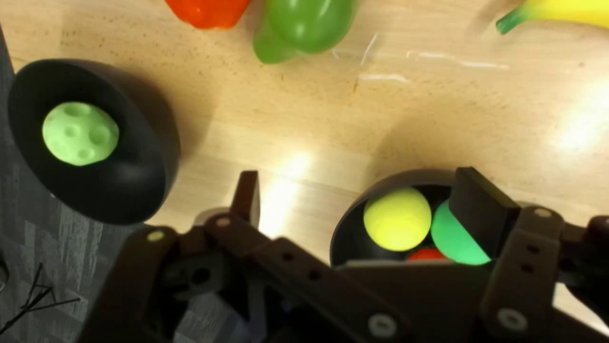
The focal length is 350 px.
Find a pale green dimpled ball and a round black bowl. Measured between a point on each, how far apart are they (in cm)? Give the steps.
Pale green dimpled ball: pixel (80, 134), depth ≈ 34.7 cm
Round black bowl: pixel (349, 240), depth ≈ 33.9 cm
Difference across the image ≈ 28.8 cm
Depth difference = 34.7 − 33.9 = 0.8 cm
Total distance = √(difference across the image² + depth difference²) = √(28.8² + 0.8²) = 28.8 cm
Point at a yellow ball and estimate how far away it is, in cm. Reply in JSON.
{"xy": [397, 219], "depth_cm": 28.8}
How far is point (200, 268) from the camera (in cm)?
10.8
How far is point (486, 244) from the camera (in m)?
0.139
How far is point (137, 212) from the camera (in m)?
0.368
